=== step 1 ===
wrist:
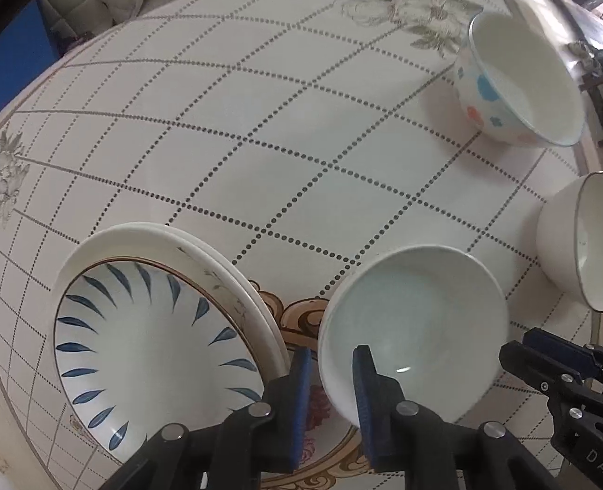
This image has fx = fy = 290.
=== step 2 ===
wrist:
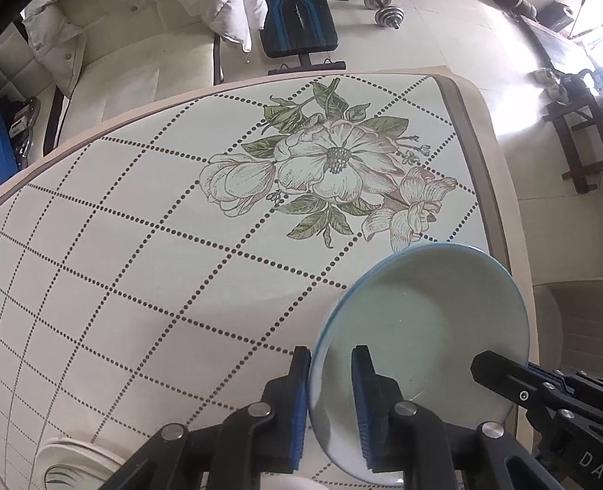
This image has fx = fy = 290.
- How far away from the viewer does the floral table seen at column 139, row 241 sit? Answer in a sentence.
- It's roughly 19.0cm from the lens.
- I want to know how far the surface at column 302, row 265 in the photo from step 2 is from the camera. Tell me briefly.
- 19.8cm or so.
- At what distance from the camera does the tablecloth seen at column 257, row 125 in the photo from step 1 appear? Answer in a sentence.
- It's roughly 18.3cm from the lens.
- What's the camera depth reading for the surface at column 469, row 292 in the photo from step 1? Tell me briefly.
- About 14.3cm from the camera.
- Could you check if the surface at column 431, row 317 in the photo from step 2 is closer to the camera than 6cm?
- no
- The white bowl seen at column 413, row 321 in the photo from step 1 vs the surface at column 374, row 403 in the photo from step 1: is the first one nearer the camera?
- no
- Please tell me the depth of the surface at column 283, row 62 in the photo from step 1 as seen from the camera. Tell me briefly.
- Somewhere near 18.2cm.
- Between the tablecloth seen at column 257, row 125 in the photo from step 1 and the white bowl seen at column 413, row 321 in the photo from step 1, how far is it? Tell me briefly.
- About 16.3cm, straight-line.
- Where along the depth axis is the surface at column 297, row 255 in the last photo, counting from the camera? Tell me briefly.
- Close to 19.8cm.
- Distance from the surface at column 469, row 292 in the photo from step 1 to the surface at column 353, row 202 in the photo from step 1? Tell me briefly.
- About 9.2cm, straight-line.
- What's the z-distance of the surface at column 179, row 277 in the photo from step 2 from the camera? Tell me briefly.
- 19.0cm, roughly.
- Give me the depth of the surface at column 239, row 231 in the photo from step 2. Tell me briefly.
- 19.6cm or so.
